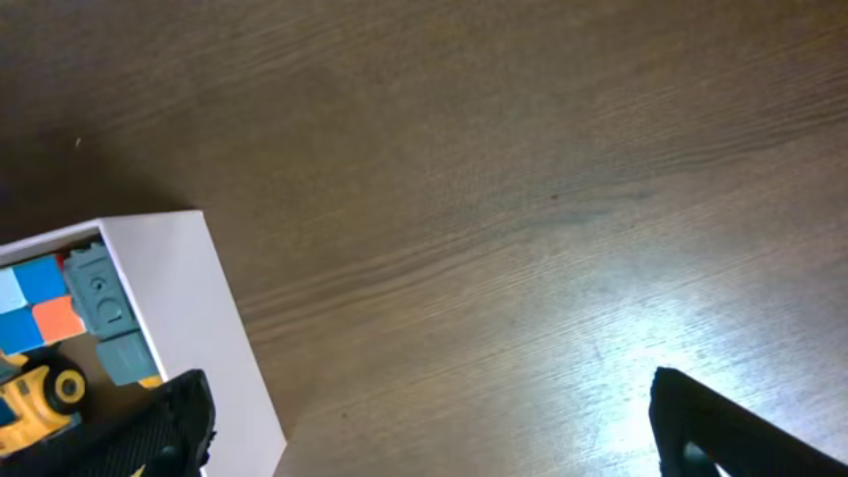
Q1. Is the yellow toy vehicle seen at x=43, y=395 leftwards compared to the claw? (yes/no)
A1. yes

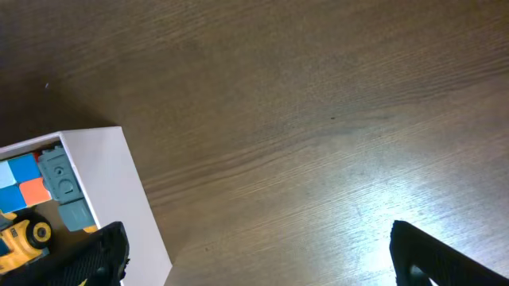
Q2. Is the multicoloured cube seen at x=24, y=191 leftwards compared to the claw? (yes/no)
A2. yes

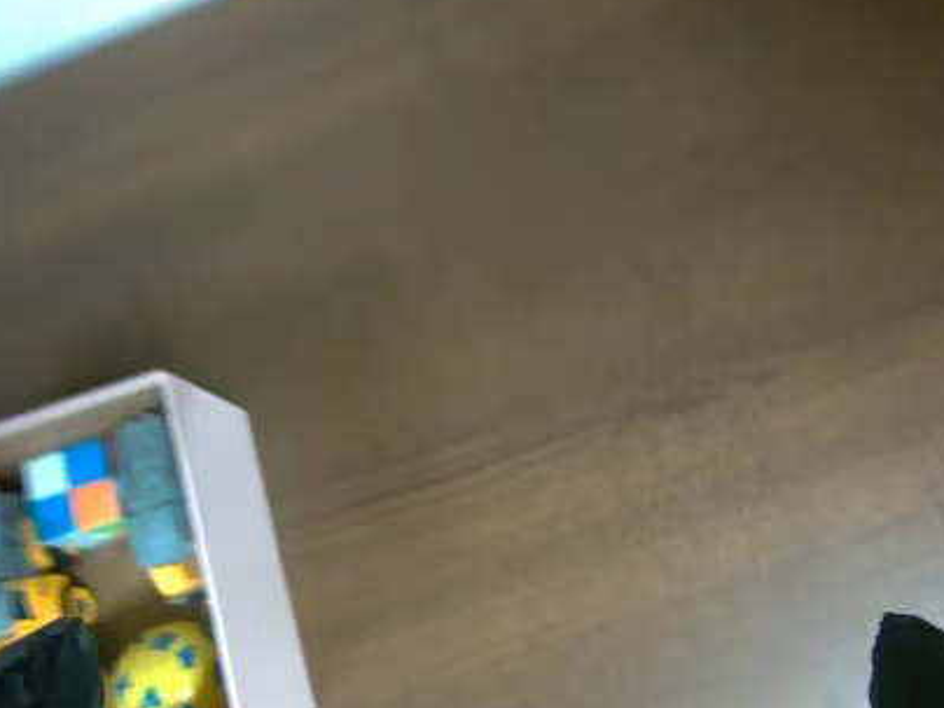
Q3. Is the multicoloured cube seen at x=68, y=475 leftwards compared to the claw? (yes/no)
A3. yes

